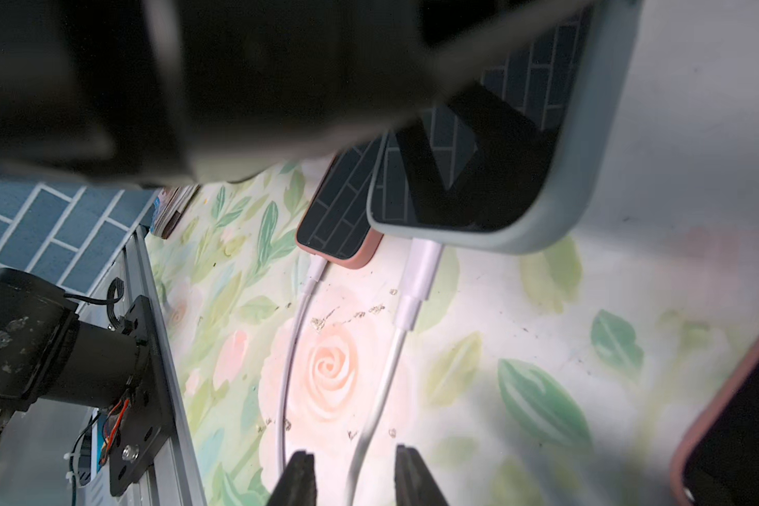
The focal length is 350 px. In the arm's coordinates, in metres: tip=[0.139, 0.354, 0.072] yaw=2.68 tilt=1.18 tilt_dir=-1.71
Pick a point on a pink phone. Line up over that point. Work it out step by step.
Pink phone: pixel (755, 455)
Spot straight below the gripper: (445, 481)
Offset right in the picture ≈ 0.088 m
Offset up in the picture ≈ 0.001 m
Picture right, in the arm's axes = (cos(yaw), sin(yaw)) = (cos(2.68), sin(2.68)) = (-0.895, 0.445)
Picture up, in the arm's axes = (-sin(yaw), cos(yaw)) = (-0.445, -0.895)
Move = offset right × picture right + offset up × picture up = 0.088 × (-0.895, 0.445) + 0.001 × (-0.445, -0.895) = (-0.079, 0.038) m
New position = tip + move = (0.139, 0.354) + (-0.079, 0.038) = (0.060, 0.392) m
Length of the move = √((-0.079)² + 0.038²) = 0.088 m
Lined up already (within 0.02 m)? 0.088 ≥ 0.02, so no
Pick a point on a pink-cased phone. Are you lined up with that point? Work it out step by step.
Pink-cased phone: pixel (700, 427)
Spot straight below the gripper: (445, 481)
Offset right in the picture ≈ 0.080 m
Offset up in the picture ≈ 0.008 m
Picture right, in the arm's axes = (cos(yaw), sin(yaw)) = (cos(2.68), sin(2.68)) = (-0.895, 0.445)
Picture up, in the arm's axes = (-sin(yaw), cos(yaw)) = (-0.445, -0.895)
Move = offset right × picture right + offset up × picture up = 0.080 × (-0.895, 0.445) + 0.008 × (-0.445, -0.895) = (-0.075, 0.028) m
New position = tip + move = (0.139, 0.354) + (-0.075, 0.028) = (0.064, 0.382) m
Length of the move = √((-0.075)² + 0.028²) = 0.080 m
Lined up (within 0.02 m)? 0.080 ≥ 0.02, so no
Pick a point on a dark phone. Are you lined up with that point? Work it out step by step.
Dark phone: pixel (335, 234)
Spot straight below the gripper: (445, 481)
Offset right in the picture ≈ -0.044 m
Offset up in the picture ≈ 0.128 m
Picture right, in the arm's axes = (cos(yaw), sin(yaw)) = (cos(2.68), sin(2.68)) = (-0.895, 0.445)
Picture up, in the arm's axes = (-sin(yaw), cos(yaw)) = (-0.445, -0.895)
Move = offset right × picture right + offset up × picture up = -0.044 × (-0.895, 0.445) + 0.128 × (-0.445, -0.895) = (-0.018, -0.134) m
New position = tip + move = (0.139, 0.354) + (-0.018, -0.134) = (0.121, 0.220) m
Length of the move = √((-0.018)² + (-0.134)²) = 0.135 m
Lined up (within 0.02 m)? 0.135 ≥ 0.02, so no
